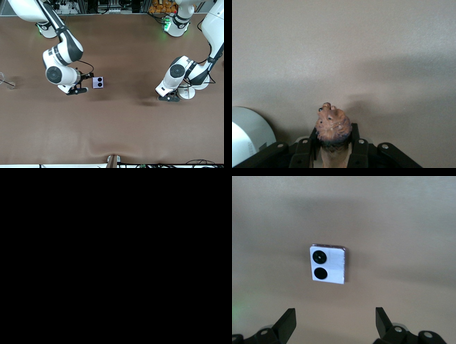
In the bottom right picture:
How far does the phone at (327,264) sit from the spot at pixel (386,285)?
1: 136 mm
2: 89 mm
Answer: 1
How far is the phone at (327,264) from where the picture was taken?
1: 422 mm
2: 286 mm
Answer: 2
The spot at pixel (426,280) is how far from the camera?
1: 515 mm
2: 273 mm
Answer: 2
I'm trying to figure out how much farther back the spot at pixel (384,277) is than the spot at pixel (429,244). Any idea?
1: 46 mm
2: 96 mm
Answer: 1
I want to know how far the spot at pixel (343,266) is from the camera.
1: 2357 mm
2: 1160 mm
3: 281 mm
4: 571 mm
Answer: 3
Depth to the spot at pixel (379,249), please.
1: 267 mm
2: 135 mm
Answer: 1
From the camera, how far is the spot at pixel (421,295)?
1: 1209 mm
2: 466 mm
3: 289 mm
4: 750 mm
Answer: 3
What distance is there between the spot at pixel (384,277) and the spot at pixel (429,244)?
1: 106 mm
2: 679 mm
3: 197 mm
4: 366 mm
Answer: 1
